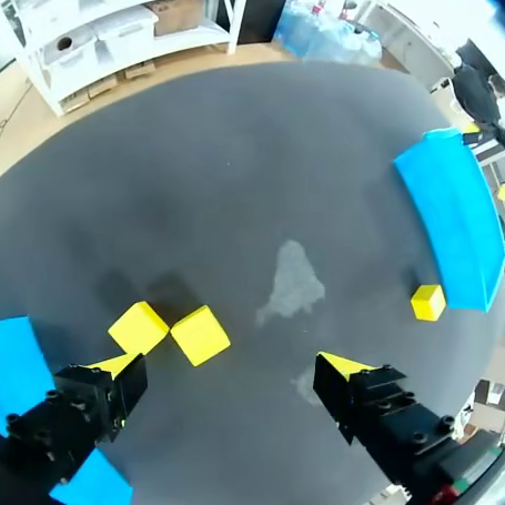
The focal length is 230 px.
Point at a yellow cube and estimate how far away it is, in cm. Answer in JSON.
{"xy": [200, 336], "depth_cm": 15.1}
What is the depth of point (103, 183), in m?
0.175
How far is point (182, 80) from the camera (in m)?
0.193
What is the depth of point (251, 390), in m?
0.179
